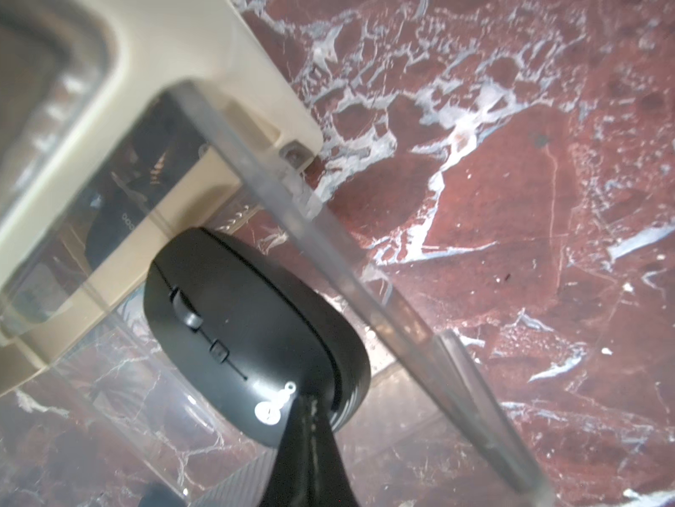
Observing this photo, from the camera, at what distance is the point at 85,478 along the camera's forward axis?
279 millimetres

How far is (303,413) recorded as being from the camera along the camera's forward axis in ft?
0.275

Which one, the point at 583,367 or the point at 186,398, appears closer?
the point at 583,367

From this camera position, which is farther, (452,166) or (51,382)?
(51,382)

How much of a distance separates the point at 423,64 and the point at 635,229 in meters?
0.154

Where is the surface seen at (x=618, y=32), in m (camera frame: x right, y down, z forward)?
(0.150, -0.111, 0.171)

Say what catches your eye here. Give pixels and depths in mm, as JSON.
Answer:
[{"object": "mouse", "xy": [249, 320], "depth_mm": 99}]

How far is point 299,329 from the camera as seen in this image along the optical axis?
3.83 inches

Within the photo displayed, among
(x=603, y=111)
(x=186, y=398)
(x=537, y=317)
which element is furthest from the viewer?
(x=186, y=398)

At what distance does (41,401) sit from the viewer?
266 millimetres

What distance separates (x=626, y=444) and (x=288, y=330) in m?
0.257

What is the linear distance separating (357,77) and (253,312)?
0.156 m

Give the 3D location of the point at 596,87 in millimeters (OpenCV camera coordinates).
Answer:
(143, -87, 176)

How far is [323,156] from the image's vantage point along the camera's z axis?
0.195m

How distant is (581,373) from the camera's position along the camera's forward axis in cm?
20.9

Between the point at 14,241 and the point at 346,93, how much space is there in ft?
0.586

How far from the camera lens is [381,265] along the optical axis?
0.206 metres

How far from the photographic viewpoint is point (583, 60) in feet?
0.571
